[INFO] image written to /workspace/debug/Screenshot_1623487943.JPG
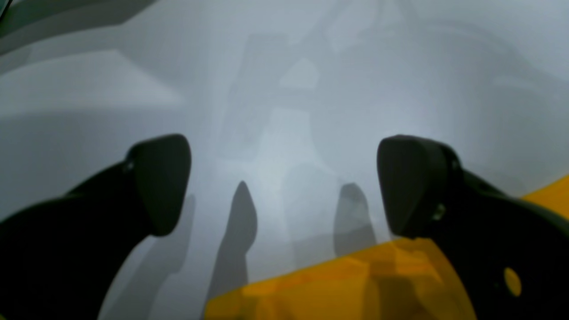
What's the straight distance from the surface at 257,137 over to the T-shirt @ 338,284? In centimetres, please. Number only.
10.2

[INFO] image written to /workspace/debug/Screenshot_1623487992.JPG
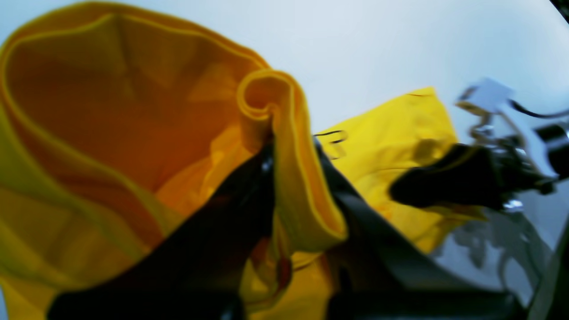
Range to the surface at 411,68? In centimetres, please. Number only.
36.5

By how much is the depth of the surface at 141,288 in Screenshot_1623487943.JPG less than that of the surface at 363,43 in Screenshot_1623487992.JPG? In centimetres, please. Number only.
20.8

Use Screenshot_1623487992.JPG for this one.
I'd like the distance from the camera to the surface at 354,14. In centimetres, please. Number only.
38.7

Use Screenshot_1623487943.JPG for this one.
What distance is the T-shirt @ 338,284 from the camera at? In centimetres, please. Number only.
12.7

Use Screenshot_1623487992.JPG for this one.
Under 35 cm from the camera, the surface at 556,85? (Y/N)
N

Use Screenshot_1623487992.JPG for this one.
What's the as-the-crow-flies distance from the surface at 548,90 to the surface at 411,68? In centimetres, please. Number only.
32.2

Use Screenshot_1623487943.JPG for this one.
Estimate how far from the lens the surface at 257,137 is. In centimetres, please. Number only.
16.5

